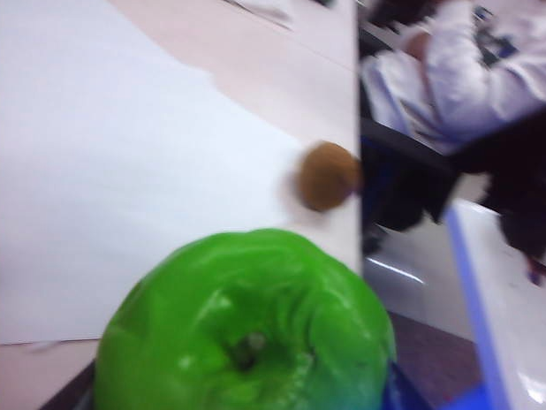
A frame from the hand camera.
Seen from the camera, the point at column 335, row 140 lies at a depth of 0.473 m.
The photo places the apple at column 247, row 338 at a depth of 0.081 m.
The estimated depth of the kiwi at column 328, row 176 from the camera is 0.339 m.
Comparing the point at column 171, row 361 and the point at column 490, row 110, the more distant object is the point at column 490, row 110.
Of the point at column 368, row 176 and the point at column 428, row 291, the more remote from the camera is the point at column 428, row 291.
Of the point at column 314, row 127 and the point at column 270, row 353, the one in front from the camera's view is the point at column 270, row 353.
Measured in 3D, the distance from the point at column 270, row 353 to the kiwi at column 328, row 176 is 0.269 m.
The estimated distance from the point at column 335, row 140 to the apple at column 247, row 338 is 0.414 m.
